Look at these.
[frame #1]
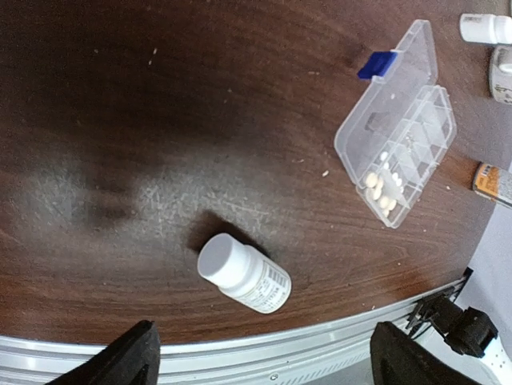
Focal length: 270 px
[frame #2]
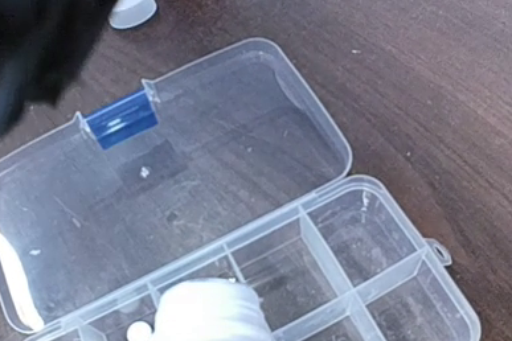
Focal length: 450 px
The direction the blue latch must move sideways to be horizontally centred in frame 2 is right.
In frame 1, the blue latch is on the right.
